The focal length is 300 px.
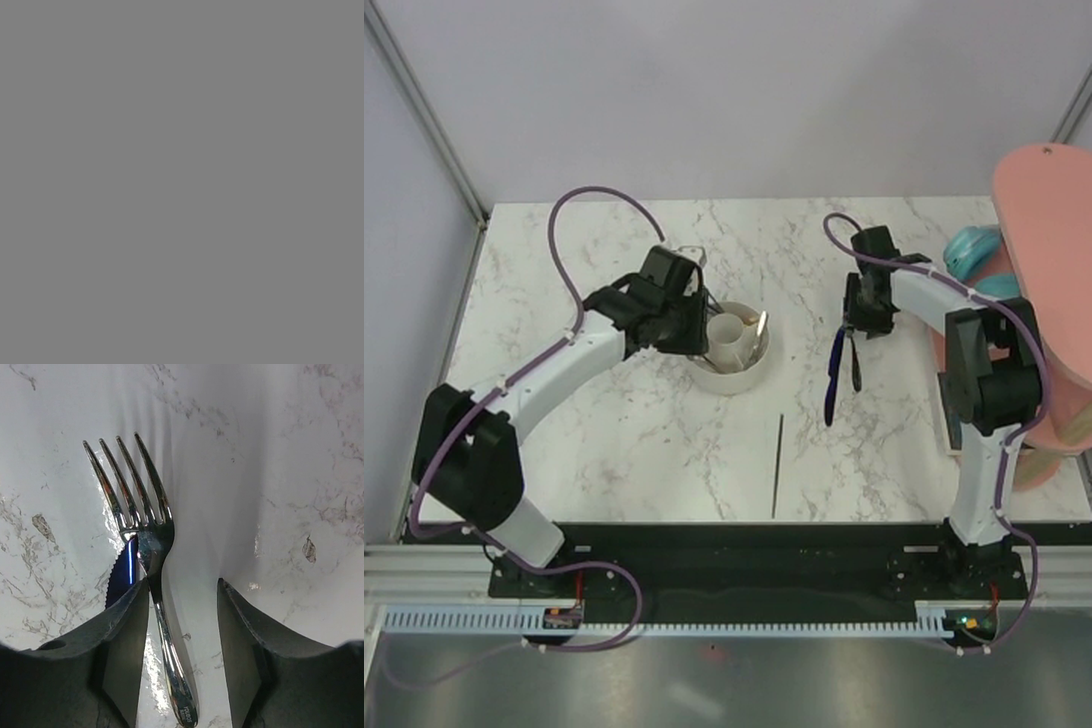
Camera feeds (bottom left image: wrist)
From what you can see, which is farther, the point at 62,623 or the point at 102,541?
the point at 62,623

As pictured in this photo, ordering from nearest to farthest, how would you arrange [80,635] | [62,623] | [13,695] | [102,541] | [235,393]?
[13,695]
[80,635]
[235,393]
[102,541]
[62,623]

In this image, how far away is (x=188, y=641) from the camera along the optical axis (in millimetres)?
170

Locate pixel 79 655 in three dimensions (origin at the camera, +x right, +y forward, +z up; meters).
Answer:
(-0.021, 0.060, -0.022)

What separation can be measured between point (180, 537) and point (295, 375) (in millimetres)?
80

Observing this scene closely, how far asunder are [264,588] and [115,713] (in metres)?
0.10

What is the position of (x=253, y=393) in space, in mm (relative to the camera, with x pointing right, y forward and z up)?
(27, 112, 58)

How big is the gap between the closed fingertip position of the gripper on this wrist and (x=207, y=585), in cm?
1.3

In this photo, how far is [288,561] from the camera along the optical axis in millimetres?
143

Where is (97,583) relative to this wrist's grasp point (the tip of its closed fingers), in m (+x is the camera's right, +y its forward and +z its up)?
(-0.045, 0.008, 0.001)

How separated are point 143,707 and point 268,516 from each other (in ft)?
0.51

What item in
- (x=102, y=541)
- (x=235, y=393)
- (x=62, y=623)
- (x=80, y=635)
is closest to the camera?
(x=80, y=635)

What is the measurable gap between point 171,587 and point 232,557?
1.39 inches

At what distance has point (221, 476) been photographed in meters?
0.13

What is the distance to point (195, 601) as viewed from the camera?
0.516ft

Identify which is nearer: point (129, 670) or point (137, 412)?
point (129, 670)

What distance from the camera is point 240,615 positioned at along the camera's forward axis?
0.10 m

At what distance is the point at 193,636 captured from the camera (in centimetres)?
16.8

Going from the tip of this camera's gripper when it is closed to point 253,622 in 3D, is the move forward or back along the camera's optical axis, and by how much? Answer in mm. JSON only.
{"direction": "back", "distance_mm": 57}

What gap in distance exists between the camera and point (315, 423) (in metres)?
0.12

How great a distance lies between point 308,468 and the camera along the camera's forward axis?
0.12 meters

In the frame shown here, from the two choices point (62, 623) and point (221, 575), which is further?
point (62, 623)

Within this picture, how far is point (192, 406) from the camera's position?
116 mm

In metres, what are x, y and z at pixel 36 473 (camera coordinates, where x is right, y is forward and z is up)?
(-0.065, 0.133, 0.032)

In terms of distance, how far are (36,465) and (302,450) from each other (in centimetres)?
11.4

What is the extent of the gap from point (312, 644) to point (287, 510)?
7.2cm

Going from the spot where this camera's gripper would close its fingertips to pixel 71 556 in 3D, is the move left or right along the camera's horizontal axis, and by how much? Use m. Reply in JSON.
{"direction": "left", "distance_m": 0.056}
